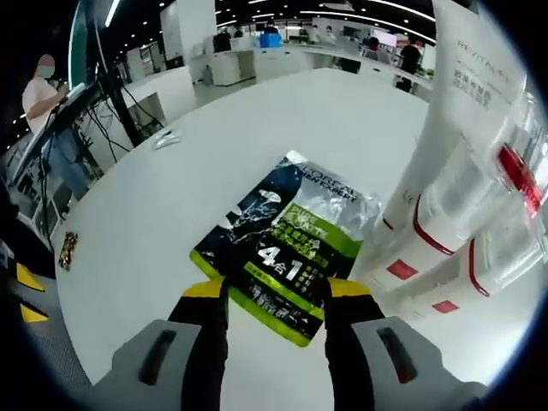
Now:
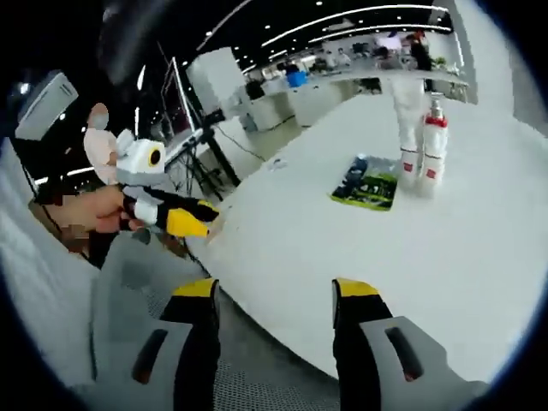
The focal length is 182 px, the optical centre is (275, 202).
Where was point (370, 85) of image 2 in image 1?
[346, 67]
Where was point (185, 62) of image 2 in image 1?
[162, 4]
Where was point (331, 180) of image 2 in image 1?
[212, 203]
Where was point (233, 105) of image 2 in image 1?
[195, 54]
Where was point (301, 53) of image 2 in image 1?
[288, 21]
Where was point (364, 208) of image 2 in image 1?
[247, 316]
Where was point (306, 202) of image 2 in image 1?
[152, 246]
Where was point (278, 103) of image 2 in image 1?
[242, 60]
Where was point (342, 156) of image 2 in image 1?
[260, 147]
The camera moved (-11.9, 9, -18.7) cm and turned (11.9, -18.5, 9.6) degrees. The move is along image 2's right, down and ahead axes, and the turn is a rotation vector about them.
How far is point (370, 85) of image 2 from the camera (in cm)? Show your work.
In image 1: (346, 67)
Lens distortion: too large to triangulate
Depth ~ 272.7 cm
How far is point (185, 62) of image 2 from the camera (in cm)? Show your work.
In image 1: (162, 4)
Lens distortion: too large to triangulate
Depth ~ 330.4 cm
